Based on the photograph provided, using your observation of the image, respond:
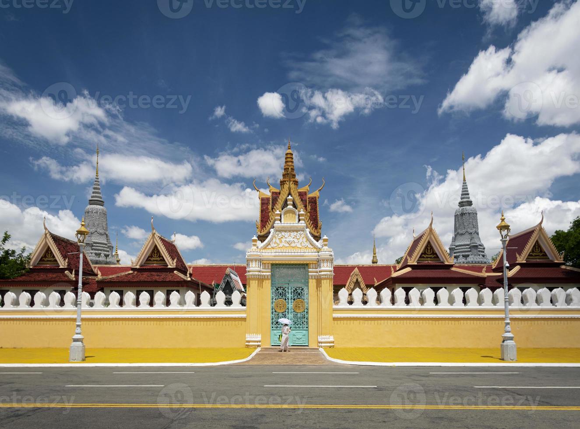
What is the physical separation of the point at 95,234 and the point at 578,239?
4787 centimetres

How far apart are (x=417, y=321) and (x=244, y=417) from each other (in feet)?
41.5

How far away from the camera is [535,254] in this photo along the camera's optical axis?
25.0 meters

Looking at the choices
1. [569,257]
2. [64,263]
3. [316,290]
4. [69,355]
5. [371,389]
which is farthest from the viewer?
[569,257]

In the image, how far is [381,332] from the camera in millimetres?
18016

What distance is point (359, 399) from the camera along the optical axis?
8062 millimetres

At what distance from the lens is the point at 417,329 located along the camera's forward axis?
18.0m

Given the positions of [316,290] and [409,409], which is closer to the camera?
[409,409]

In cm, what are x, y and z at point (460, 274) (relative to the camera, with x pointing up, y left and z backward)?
(-335, -957, -2566)

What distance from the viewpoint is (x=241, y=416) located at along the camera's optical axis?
6934 mm

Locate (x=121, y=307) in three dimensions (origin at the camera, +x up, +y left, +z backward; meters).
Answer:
(-3.81, 6.85, -18.64)

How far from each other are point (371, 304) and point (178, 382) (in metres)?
9.99

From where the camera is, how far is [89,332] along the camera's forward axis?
18609 millimetres

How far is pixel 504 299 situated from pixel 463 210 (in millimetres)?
47380

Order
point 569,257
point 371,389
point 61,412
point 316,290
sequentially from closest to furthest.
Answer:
point 61,412 < point 371,389 < point 316,290 < point 569,257

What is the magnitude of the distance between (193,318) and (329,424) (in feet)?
41.8

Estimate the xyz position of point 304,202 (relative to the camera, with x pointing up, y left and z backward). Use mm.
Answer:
(955, -1111, -36312)

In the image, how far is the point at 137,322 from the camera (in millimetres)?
18531

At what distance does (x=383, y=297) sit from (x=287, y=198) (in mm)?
17319

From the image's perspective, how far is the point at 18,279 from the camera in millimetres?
24984

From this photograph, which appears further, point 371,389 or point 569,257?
point 569,257

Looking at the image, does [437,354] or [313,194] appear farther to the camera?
[313,194]

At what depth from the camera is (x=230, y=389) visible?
902 cm
